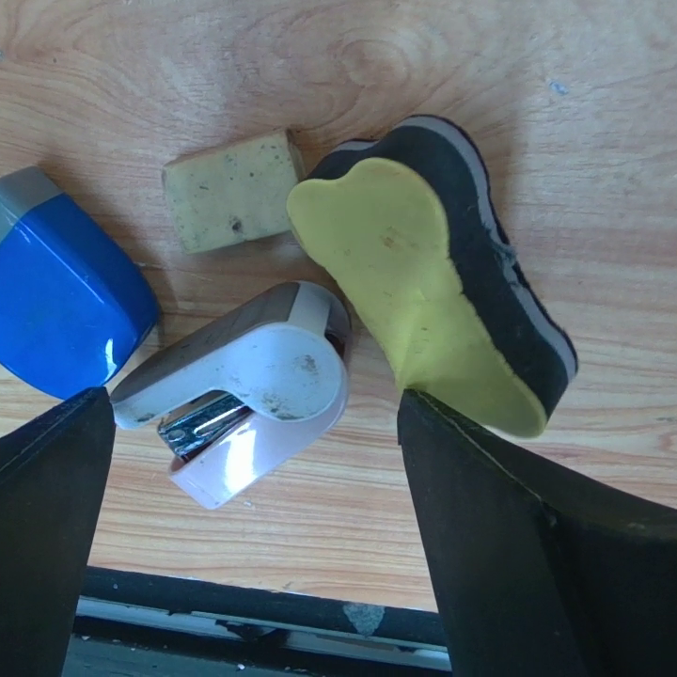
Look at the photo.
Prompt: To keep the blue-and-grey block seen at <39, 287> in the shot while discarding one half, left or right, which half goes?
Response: right

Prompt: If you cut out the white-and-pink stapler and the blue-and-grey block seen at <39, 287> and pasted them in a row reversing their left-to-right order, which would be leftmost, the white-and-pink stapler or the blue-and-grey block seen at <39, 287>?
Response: the white-and-pink stapler

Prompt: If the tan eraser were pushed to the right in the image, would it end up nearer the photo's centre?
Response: yes

